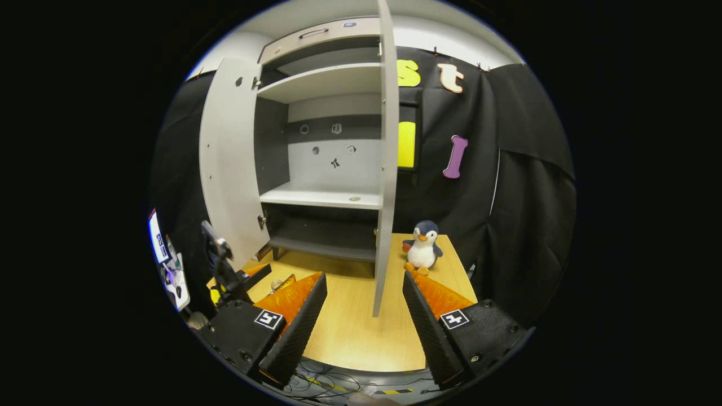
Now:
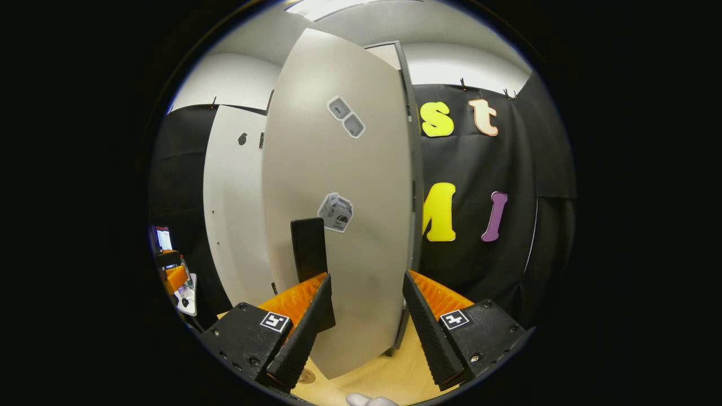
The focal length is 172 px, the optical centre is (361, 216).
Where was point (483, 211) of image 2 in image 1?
[444, 150]
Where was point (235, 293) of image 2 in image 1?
[223, 230]
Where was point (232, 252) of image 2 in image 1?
[223, 185]
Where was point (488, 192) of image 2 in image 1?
[448, 135]
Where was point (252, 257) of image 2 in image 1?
[240, 189]
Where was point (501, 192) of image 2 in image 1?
[461, 137]
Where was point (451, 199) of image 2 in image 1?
[414, 136]
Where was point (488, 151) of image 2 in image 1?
[450, 103]
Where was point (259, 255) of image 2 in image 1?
[246, 187]
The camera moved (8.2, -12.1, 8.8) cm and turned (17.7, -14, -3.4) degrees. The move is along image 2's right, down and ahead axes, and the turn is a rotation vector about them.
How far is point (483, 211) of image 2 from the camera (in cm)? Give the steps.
In image 1: (444, 150)
Lens distortion: too large to triangulate
Estimated depth ≈ 64.5 cm
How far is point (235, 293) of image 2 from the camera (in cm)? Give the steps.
In image 1: (223, 230)
Lens distortion: too large to triangulate
Estimated depth ≈ 38.0 cm
